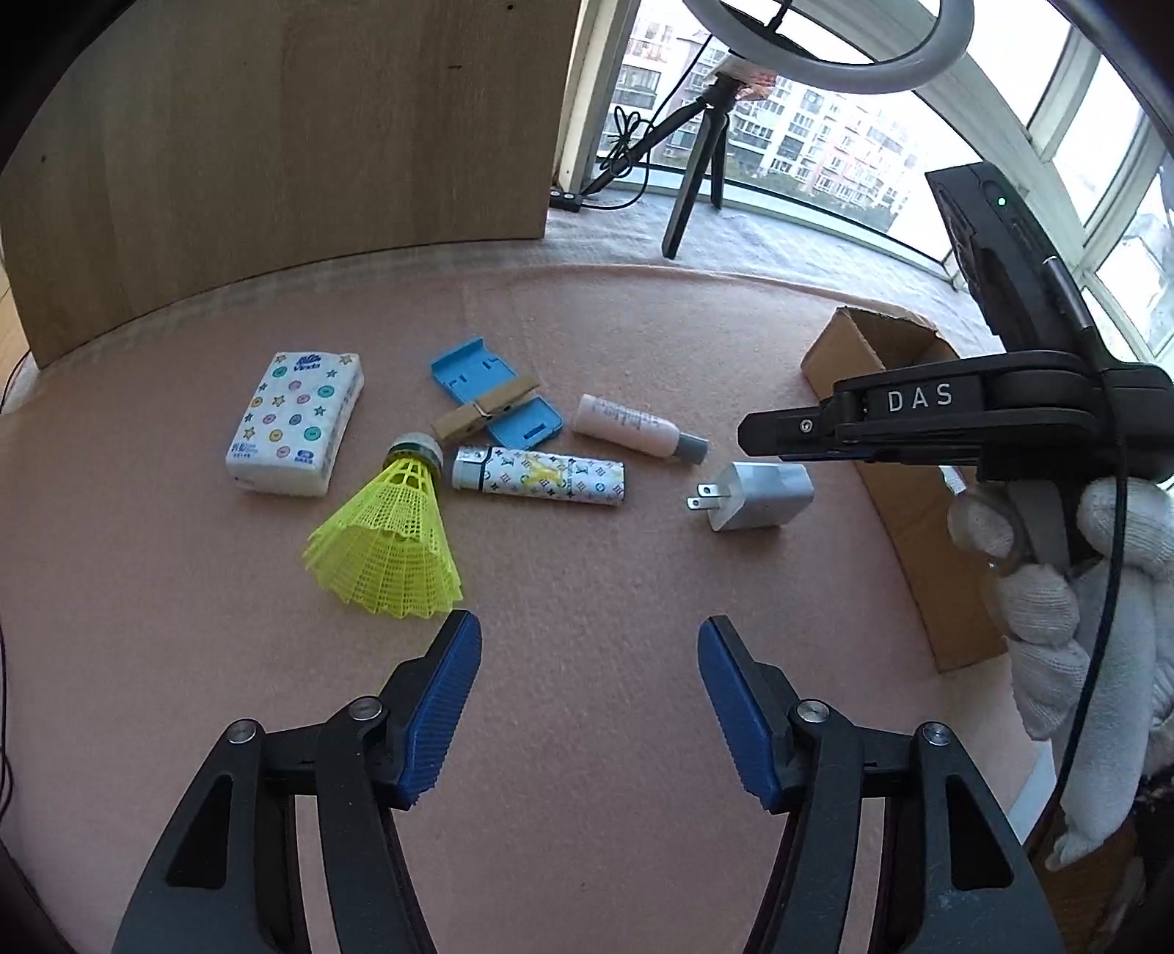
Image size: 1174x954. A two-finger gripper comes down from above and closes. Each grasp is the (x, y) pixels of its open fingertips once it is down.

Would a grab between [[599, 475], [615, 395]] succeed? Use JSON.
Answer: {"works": true}

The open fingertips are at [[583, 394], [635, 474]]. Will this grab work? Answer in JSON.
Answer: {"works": false, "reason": "blocked"}

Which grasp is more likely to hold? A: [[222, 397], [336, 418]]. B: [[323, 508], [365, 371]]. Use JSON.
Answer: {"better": "B", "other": "finger_hits_object"}

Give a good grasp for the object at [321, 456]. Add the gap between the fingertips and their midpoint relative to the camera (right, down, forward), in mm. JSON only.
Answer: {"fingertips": [[225, 476], [360, 465]], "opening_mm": 79, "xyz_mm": [-148, -15, 184]}

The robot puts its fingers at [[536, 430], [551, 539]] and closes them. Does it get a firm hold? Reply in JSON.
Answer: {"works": true}

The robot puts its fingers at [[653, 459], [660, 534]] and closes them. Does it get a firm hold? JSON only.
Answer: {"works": false, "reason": "misses"}

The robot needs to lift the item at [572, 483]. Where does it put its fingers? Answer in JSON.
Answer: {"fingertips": [[535, 520], [542, 444]]}

